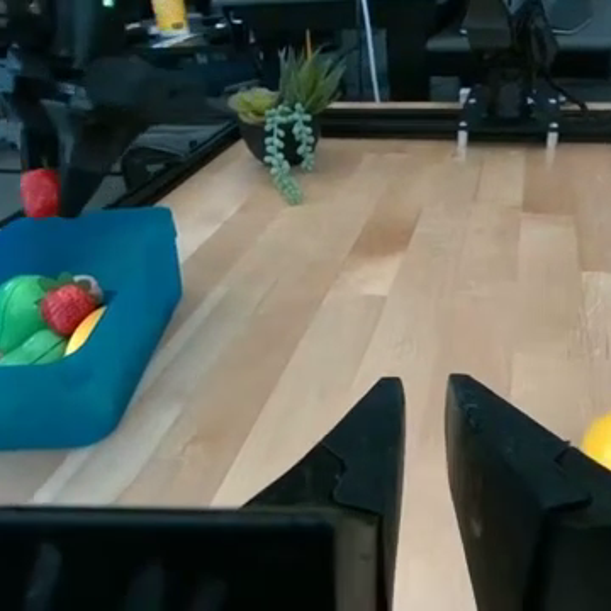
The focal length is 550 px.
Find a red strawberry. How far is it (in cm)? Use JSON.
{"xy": [41, 189], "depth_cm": 34.5}
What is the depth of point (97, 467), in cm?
29.4
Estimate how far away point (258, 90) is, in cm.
63.1
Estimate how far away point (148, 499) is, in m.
0.27
